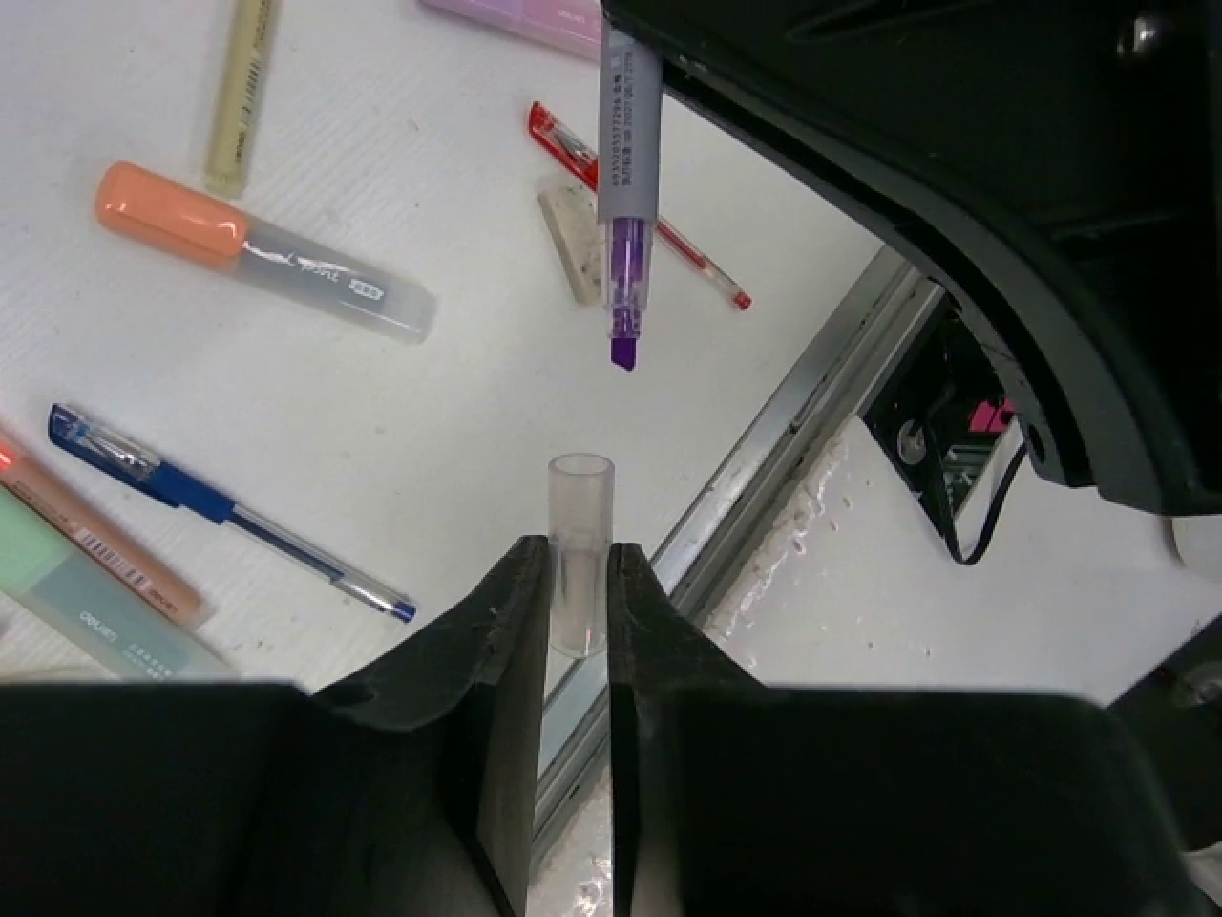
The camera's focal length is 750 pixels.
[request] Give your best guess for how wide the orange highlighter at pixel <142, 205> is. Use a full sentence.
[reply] The width across the orange highlighter at pixel <142, 205> works out to 2.2 cm.
